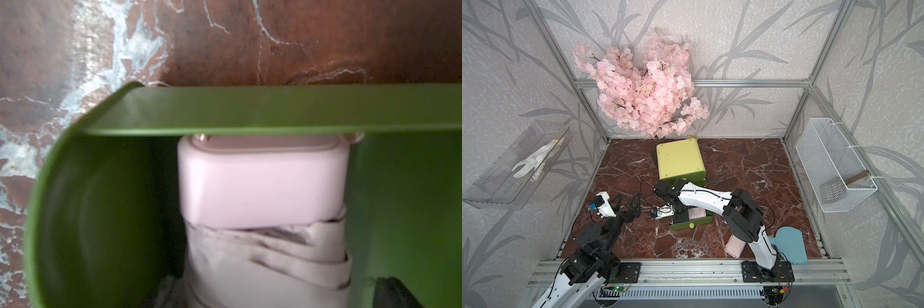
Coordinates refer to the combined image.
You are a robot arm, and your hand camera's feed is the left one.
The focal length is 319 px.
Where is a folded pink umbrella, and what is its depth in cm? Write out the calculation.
Pixel: (266, 265)
Edge pixels: (185, 263), (352, 262)
Span in the image = sqrt((352 - 185)^2 + (263 - 262)^2) = 167 px
Actual span: about 5.3 cm
Depth = focal length * actual span / span in the image = 319 * 5.3 / 167 = 10.1 cm
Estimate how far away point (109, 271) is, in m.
0.080
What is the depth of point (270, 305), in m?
0.098
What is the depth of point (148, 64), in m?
0.116
